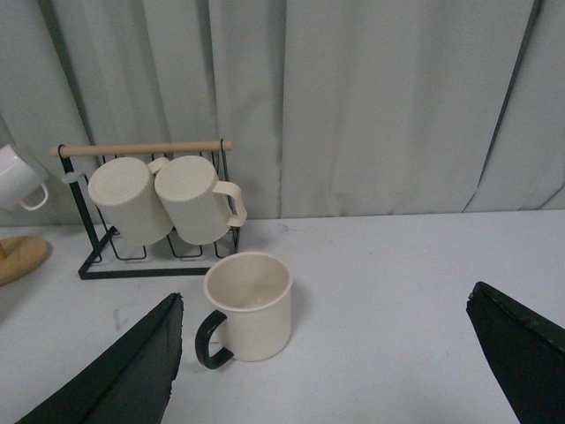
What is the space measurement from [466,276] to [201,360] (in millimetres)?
383

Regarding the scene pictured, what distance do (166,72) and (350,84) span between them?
0.251 meters

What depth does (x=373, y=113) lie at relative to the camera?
0.518m

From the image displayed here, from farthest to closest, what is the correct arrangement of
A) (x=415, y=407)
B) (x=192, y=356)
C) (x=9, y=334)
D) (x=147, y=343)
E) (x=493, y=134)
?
1. (x=493, y=134)
2. (x=9, y=334)
3. (x=192, y=356)
4. (x=415, y=407)
5. (x=147, y=343)

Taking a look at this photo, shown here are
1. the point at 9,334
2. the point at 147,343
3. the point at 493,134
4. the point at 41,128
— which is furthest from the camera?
the point at 493,134

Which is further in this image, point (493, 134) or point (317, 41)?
point (493, 134)

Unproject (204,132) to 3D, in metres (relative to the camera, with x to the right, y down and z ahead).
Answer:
(-0.117, -0.124, 0.524)

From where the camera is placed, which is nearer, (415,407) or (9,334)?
(415,407)

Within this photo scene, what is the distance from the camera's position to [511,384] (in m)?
0.084

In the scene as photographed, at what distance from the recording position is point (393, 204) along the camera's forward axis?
62.7 cm

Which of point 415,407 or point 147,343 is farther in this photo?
point 415,407

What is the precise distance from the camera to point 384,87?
49.7 centimetres

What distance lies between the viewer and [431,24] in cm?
45.3

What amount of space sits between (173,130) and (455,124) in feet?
1.380

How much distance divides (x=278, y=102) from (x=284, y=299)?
0.292 metres

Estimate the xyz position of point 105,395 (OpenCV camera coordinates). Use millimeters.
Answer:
(-33, 33, 65)

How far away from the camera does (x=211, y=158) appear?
1.646ft

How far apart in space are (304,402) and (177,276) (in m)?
0.261

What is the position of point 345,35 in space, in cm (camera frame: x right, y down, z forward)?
(8.2, -23.5, 45.4)

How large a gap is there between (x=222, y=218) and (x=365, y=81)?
27.5 cm

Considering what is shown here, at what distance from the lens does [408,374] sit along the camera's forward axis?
1.209ft

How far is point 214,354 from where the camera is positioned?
37.2cm

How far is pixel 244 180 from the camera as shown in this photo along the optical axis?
58.1cm
